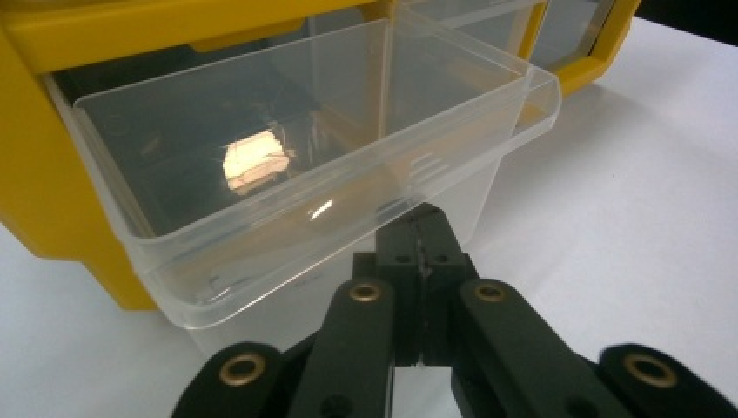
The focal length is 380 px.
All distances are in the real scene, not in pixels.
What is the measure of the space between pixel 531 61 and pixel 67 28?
26.5cm

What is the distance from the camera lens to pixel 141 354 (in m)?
0.15

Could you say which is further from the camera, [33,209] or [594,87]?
[594,87]

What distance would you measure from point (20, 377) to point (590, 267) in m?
0.26

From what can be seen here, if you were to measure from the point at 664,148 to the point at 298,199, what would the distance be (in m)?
0.31

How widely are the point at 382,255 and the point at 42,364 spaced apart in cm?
15.4

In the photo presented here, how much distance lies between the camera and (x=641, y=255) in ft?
0.67

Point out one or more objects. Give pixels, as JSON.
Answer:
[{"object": "clear drawer", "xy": [296, 148]}]

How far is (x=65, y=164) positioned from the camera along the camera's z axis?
0.10m

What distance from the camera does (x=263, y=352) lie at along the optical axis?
0.06 m

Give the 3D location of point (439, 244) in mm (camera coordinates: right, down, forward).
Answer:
(16, 8, 88)

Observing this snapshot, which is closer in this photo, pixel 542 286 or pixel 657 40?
pixel 542 286

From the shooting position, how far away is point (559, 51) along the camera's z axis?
0.921 feet

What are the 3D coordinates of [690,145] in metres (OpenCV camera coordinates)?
(0.238, -0.047, 0.278)

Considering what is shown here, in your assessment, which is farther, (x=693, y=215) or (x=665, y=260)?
(x=693, y=215)

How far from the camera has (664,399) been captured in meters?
0.05

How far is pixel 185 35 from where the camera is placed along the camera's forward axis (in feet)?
0.35

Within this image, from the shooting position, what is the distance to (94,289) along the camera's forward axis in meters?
0.17
